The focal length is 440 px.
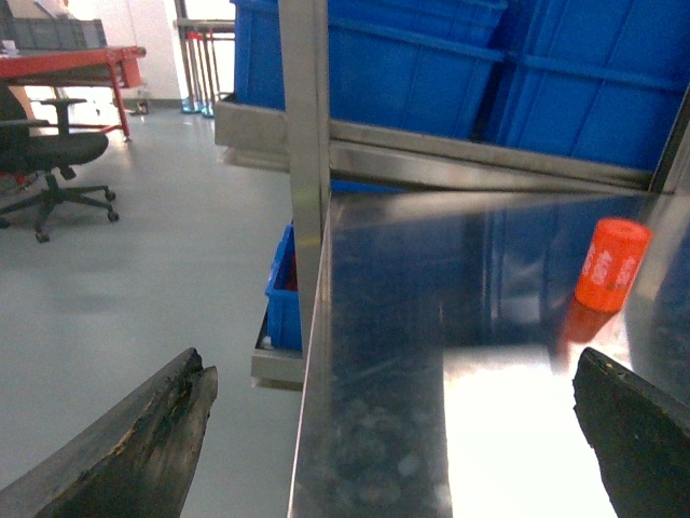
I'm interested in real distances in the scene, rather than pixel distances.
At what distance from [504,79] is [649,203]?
32.6 cm

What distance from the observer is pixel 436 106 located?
2.592ft

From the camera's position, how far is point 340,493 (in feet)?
0.888

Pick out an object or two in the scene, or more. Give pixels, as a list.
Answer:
- office chair (50,162)

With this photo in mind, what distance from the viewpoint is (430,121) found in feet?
2.639

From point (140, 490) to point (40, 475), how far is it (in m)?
0.016

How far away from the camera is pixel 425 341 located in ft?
1.308

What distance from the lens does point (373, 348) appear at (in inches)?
15.35

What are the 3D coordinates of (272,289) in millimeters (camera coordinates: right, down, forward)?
(-177, 45, 958)

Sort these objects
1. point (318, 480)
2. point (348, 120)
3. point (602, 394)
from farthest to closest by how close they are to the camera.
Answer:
point (348, 120), point (318, 480), point (602, 394)

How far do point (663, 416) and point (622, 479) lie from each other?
2.0 centimetres

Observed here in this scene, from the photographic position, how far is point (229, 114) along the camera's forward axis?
68.9cm

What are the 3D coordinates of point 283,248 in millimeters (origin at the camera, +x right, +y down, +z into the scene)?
(-179, -52, 1118)

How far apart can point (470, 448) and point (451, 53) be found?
2.193ft

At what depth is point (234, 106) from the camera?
68.4cm

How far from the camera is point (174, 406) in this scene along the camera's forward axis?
0.083 m

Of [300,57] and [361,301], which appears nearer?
[361,301]

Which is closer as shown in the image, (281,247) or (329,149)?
(329,149)
